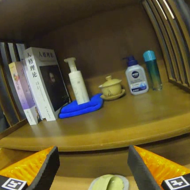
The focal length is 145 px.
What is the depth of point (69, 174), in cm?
27.6
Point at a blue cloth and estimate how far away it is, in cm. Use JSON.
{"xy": [81, 106], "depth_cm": 42.3}
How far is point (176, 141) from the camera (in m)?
0.284
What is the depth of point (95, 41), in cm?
52.8
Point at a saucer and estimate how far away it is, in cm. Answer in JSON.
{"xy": [114, 97], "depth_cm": 46.6}
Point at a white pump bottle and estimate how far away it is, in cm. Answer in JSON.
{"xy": [77, 81], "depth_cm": 47.0}
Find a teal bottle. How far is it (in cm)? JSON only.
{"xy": [152, 69], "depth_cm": 41.6}
